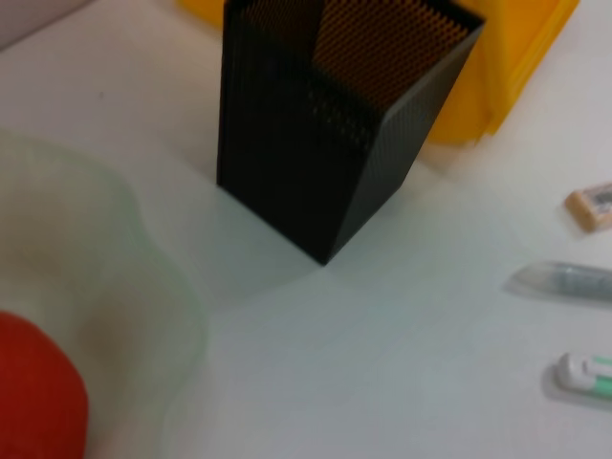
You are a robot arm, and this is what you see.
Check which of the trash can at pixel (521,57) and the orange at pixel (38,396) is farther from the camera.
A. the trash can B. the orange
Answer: A
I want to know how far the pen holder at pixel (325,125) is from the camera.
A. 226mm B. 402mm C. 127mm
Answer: A
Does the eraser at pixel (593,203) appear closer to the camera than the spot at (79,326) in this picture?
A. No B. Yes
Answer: A
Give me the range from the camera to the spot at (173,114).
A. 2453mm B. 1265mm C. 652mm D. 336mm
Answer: D
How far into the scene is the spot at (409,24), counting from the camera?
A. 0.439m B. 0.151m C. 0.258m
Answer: C
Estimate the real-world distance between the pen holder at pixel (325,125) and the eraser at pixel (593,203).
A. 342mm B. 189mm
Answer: B
